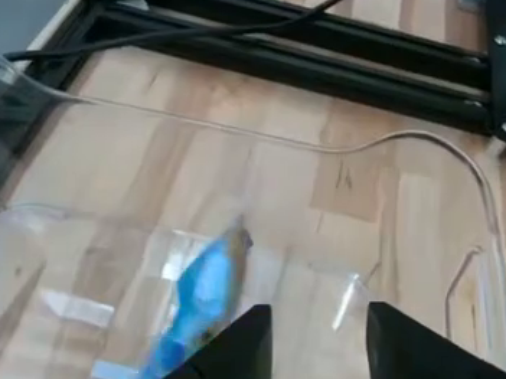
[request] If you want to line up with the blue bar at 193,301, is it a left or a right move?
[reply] Left.
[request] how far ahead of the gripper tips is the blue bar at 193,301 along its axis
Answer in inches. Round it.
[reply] 5 inches.
